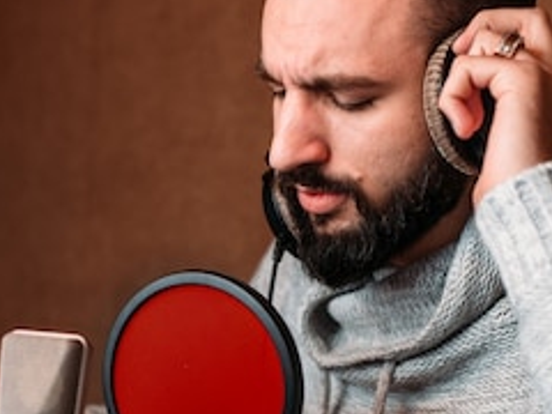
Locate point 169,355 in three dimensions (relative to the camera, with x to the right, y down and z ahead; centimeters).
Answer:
(-10, 14, 95)

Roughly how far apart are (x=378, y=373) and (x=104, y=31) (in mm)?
842

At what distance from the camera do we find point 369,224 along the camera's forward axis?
1319 millimetres

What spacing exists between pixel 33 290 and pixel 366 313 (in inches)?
28.4

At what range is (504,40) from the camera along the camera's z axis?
1197mm

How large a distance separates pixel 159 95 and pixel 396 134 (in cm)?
62

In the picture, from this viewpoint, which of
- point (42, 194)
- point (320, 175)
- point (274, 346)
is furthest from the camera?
point (42, 194)

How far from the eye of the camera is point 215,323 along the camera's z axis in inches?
36.9

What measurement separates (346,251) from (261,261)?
410 mm

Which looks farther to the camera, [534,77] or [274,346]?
[534,77]

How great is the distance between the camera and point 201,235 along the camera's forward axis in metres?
1.79

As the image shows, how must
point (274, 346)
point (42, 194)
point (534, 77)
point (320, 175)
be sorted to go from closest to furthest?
1. point (274, 346)
2. point (534, 77)
3. point (320, 175)
4. point (42, 194)

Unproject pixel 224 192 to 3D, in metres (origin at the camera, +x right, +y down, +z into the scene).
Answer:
(-0.09, -0.02, 1.78)

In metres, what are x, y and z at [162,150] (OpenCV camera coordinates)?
(-0.20, -0.10, 1.80)

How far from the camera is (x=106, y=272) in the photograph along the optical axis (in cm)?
182

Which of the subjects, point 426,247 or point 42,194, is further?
point 42,194

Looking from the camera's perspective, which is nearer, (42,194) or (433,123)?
(433,123)

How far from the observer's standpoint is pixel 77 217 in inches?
72.3

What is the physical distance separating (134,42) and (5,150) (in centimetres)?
31

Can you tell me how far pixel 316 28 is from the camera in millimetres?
1311

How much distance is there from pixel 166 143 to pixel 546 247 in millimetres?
942

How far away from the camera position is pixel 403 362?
130cm

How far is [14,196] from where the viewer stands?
73.2 inches
